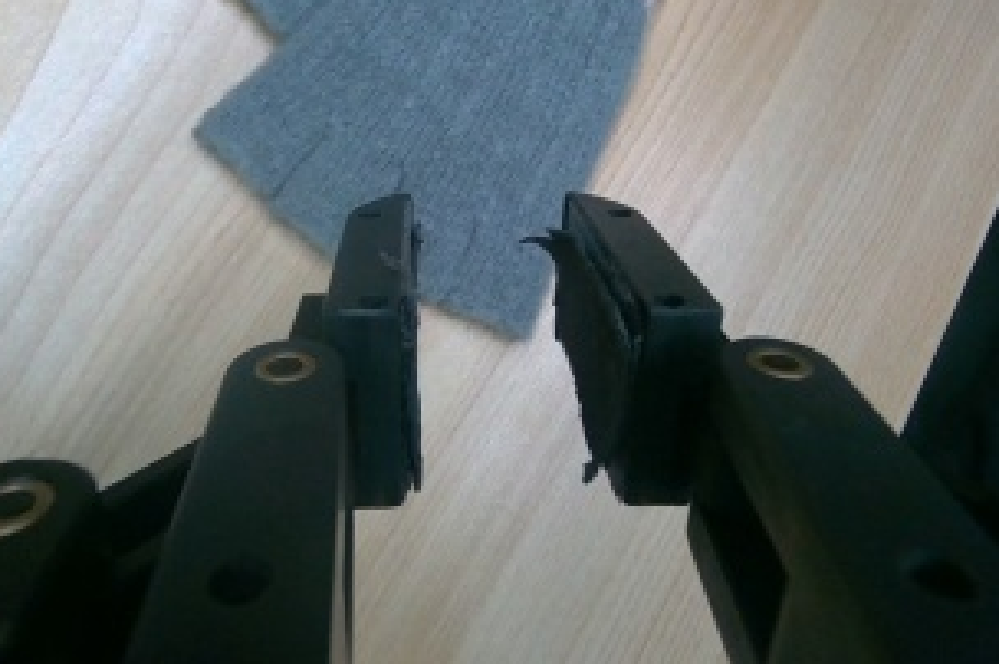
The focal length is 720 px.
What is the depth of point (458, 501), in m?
0.17
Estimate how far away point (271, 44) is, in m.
0.18
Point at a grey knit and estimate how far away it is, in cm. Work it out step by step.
Location: (438, 90)
Endpoints: (263, 15), (596, 154)
Apparent size = sqrt((596 - 263)^2 + (154 - 15)^2) = 361 px
Physical size: about 9.3 cm
Distance = focal length * physical size / apparent size = 720 * 9.3 / 361 = 18.5 cm
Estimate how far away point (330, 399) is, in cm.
7.1
